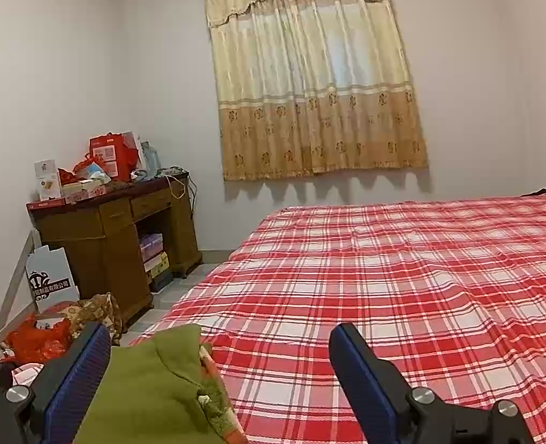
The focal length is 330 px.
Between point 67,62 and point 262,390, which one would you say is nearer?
point 262,390

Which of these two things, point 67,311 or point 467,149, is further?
point 467,149

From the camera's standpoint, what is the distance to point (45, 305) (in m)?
1.581

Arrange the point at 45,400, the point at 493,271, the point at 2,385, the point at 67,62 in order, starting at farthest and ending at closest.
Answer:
the point at 67,62 > the point at 493,271 > the point at 2,385 > the point at 45,400

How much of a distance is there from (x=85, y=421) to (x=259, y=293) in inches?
18.54

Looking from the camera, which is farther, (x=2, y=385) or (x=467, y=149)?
(x=467, y=149)

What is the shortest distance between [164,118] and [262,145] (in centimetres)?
89.9

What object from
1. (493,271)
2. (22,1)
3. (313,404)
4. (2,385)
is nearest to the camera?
(2,385)

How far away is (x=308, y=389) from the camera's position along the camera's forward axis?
1.333 feet

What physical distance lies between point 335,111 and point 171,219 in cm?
144.2

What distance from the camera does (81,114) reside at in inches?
82.72

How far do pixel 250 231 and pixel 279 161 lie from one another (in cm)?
62.0

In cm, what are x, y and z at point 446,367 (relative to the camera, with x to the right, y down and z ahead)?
(26.6, 20.6, 40.5)

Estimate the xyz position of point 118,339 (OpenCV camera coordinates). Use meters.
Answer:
(-0.830, 0.647, 1.567)

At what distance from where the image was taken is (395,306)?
611mm

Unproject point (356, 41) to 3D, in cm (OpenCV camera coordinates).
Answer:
(66.6, -132.2, 212.1)

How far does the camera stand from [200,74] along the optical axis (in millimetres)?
2443

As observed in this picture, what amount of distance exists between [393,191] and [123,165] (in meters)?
2.027

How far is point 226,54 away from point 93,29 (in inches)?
47.78

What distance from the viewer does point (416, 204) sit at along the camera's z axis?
149.8cm

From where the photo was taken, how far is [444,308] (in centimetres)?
56.7

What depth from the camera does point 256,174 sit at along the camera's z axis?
247.9 cm

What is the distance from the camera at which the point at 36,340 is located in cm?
129.2
